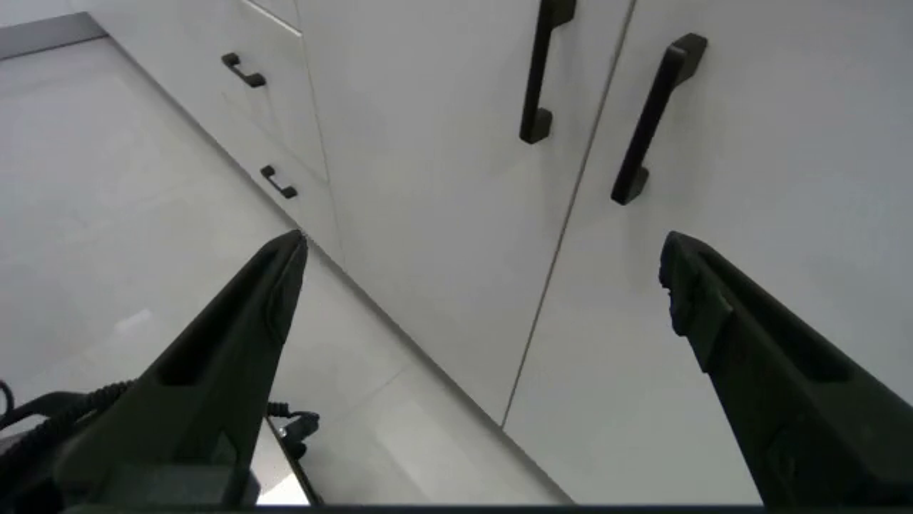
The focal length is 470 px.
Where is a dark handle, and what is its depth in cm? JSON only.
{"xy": [682, 54], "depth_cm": 22.3}
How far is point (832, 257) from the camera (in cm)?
22.9
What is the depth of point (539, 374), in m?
0.528
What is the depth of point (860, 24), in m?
0.180
